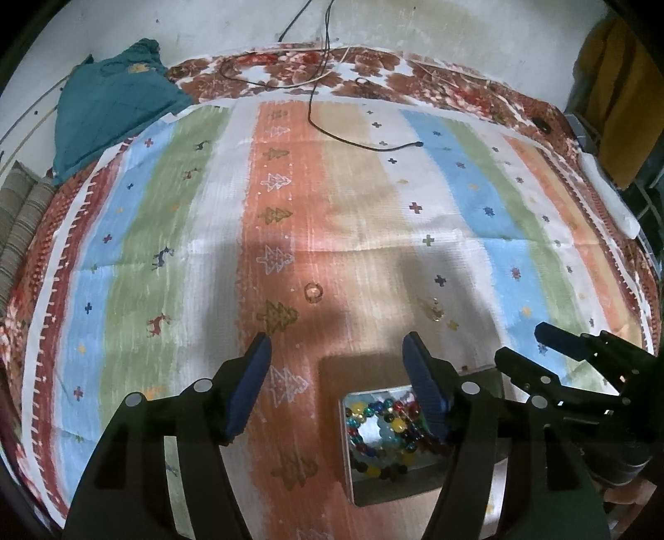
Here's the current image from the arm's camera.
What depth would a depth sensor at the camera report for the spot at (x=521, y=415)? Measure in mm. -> 60
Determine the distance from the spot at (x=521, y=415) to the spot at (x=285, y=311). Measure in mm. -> 219
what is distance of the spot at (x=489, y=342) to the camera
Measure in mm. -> 252
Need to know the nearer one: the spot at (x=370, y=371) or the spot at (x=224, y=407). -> spot at (x=224, y=407)
